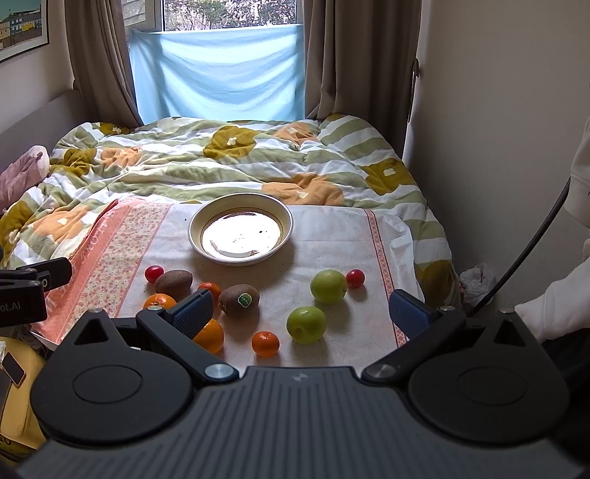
Prompt: Measure pixel (x=313, y=294) to pixel (x=130, y=149), straight line.
a. 1.26 m
b. 0.64 m
Response: a.

Prompt: Can you tell how far pixel (x=225, y=101) is from the camera?
a. 0.76 m
b. 6.94 m
c. 1.58 m
d. 3.31 m
Response: c.

Prompt: Compare the depth of pixel (x=313, y=294) and pixel (x=130, y=149); which is closer to the camera?
a. pixel (x=130, y=149)
b. pixel (x=313, y=294)
Response: b.

Prompt: If you measured from the camera, would pixel (x=223, y=62) or pixel (x=325, y=55) be closer?
a. pixel (x=223, y=62)
b. pixel (x=325, y=55)
Response: b.

Prompt: Find the distance between pixel (x=331, y=343) and the camera.
a. 0.19 m
b. 0.37 m
Response: b.

Prompt: please estimate depth for pixel (x=370, y=355)
a. 0.35 m
b. 0.69 m
c. 0.18 m
Response: a.

